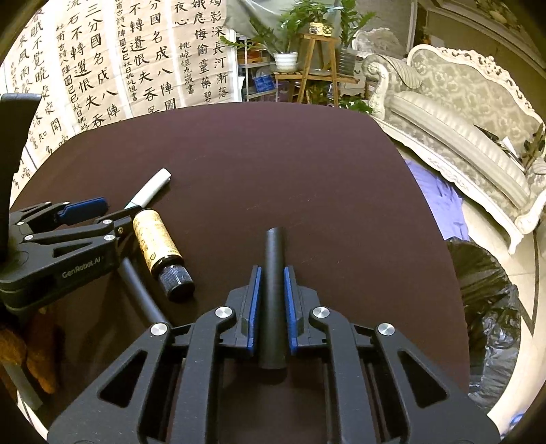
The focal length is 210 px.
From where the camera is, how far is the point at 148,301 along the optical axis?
0.348 feet

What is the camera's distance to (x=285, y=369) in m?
0.09

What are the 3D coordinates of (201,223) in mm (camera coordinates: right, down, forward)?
(-55, 2, 154)

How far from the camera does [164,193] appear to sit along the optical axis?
0.18 m

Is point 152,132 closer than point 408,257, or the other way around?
point 408,257

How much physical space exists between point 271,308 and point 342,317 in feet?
0.14

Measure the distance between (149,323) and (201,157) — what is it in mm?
172

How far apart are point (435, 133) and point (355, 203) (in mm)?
1432

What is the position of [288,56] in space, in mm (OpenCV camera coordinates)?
(90, -992, 982)

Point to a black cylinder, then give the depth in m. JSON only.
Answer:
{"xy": [273, 297], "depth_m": 0.107}

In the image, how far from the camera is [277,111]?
293mm

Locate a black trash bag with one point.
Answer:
[491,307]

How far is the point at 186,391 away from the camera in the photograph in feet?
0.13

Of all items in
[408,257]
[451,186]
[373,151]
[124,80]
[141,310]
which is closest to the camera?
[141,310]

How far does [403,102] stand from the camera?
1098 mm

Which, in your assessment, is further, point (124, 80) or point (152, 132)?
point (124, 80)

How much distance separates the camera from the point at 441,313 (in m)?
0.10

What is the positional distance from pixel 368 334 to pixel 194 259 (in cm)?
11.4

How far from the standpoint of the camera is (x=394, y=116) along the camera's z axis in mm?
1238
